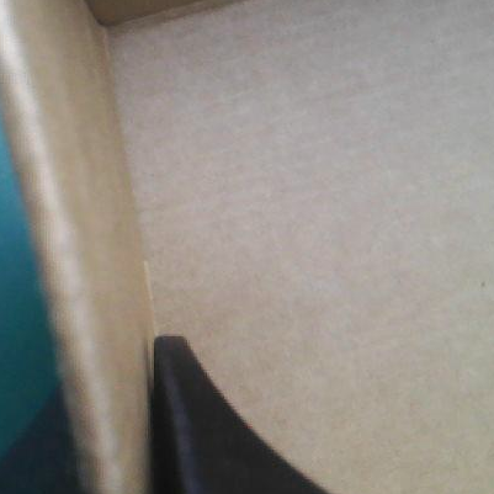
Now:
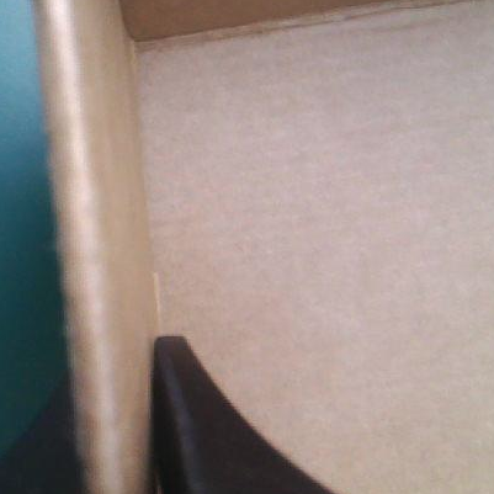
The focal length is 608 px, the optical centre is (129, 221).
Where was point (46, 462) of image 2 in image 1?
on the gripper
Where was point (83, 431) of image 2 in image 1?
on the gripper
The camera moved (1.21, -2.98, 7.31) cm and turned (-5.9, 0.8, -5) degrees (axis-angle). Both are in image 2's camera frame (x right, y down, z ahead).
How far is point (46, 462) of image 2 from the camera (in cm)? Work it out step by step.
Match in image 1: it moves with the camera, so can't triangulate
Depth ≈ 7.6 cm
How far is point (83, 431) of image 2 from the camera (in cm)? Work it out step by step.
Match in image 1: it moves with the camera, so can't triangulate
Depth ≈ 8.2 cm
